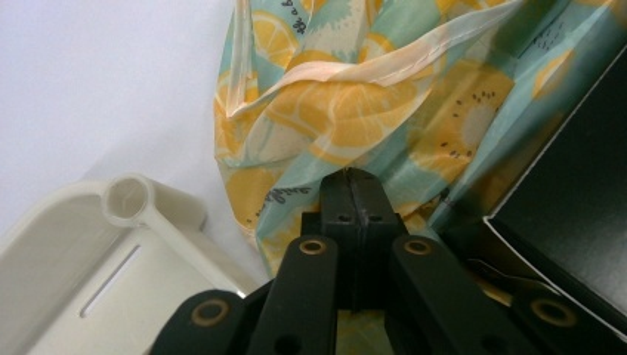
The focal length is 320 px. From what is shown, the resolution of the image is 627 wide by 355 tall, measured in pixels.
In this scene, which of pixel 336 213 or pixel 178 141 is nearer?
pixel 336 213

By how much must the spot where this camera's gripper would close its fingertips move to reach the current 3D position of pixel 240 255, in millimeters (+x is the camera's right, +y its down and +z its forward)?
(-38, 23, 12)

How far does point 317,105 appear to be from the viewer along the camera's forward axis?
0.272 ft

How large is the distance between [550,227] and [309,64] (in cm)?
6.7

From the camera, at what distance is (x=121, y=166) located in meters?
0.142

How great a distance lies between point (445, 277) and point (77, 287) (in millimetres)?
139

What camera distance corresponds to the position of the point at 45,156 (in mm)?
148

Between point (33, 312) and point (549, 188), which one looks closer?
point (549, 188)

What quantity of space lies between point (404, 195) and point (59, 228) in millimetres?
113

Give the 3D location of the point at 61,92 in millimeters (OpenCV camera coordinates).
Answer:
(-123, -41, 155)

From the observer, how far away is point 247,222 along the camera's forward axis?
0.328ft

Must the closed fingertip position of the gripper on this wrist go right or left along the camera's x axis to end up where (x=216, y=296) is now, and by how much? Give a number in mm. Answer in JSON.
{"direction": "left", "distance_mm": 28}

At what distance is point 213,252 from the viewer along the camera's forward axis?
11.6 cm

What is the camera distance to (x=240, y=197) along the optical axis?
9.8 cm

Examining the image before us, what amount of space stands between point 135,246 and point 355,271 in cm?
9.8

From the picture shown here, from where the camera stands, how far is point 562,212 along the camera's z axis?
6.5cm

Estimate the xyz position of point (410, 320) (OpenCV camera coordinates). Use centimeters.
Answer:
(2.0, 2.9, 6.6)

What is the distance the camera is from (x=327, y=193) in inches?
3.41

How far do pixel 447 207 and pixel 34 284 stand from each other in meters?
0.141

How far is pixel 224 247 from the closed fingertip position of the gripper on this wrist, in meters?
0.051

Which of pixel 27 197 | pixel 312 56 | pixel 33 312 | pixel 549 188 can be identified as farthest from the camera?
pixel 27 197

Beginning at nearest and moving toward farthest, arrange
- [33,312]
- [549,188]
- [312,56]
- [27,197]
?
[549,188] < [312,56] < [33,312] < [27,197]

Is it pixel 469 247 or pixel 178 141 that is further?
pixel 178 141

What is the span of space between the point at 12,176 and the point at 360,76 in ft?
0.547

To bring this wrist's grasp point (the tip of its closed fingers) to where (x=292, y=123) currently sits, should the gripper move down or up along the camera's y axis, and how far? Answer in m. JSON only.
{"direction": "up", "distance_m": 0.022}

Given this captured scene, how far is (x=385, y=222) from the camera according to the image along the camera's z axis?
74 mm

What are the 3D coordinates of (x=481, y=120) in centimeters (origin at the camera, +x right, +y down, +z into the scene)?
(4.7, -1.6, 9.0)
